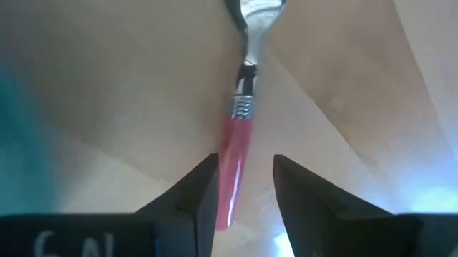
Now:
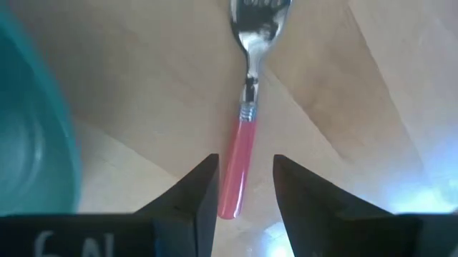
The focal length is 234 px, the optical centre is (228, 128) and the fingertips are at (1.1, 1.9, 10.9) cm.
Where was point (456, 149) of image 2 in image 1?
out of view
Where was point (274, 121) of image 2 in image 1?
[278, 118]
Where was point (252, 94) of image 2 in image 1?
[251, 85]
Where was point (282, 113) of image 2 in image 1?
[288, 108]
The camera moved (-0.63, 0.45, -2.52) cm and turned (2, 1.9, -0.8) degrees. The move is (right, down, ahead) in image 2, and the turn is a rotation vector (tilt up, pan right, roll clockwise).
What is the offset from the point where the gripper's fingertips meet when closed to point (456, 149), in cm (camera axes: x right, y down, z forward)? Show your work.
Same point in image 1: out of view, so can't triangulate
Depth: about 19.0 cm
Right of the camera: about 18.8 cm
Down from the camera: about 1.8 cm
From the fingertips = (right, down, depth) - fingertips = (18.8, 1.8, 19.0) - (1.1, 1.9, 10.9) = (17.7, -0.1, 8.1) cm
Would closing now pinch that exact spot? no
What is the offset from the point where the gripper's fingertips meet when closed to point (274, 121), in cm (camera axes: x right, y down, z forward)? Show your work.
Same point in image 1: (278, 118)
Lens distortion: small
With the camera's turn undone = (278, 118) rotated by (-2, -1.9, 0.8) degrees = (270, 127)
Shift in y = 127 - 121 = 6 px, too small to triangulate
Depth: about 14.7 cm
Right of the camera = (x - centre x) * depth / focal length = (274 - 228) * 14.7 / 234 = 2.9 cm
Down from the camera = (y - centre y) * depth / focal length = (121 - 128) * 14.7 / 234 = -0.4 cm
From the fingertips = (right, down, depth) - fingertips = (2.9, -0.4, 14.7) - (1.1, 1.9, 10.9) = (1.8, -2.3, 3.8) cm
Would closing now pinch that exact spot? no
